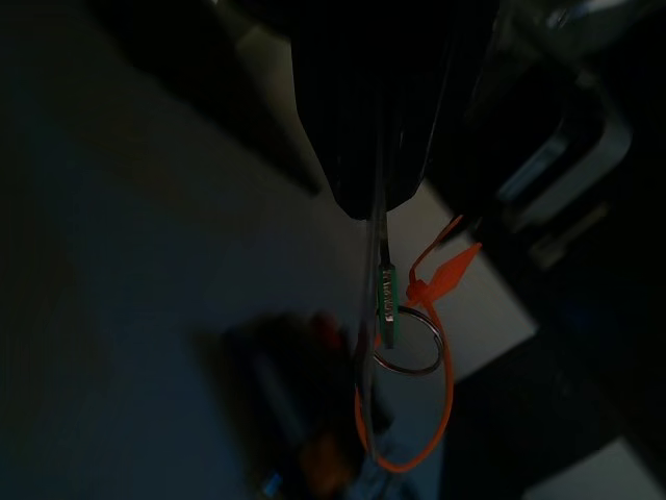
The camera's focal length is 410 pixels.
Which of these is closer to the viewer: the spot at pixel (220, 349) or the spot at pixel (496, 340)?
The spot at pixel (220, 349).

What depth would a depth sensor at the camera report for the spot at pixel (102, 483)?
Roughly 12.2 centimetres.

Determine whether the spot at pixel (109, 481) is positioned farther from the camera than the spot at pixel (391, 151).
Yes.

How far back from the spot at pixel (187, 346) is the spot at pixel (229, 334) along the optical axis?
Roughly 3.1 centimetres.

Give me the direct distance from the spot at pixel (102, 483) to the spot at pixel (229, 334).
Roughly 10.8 centimetres.

From the spot at pixel (391, 151), how far is the spot at pixel (109, 481)?
Roughly 12.7 centimetres.

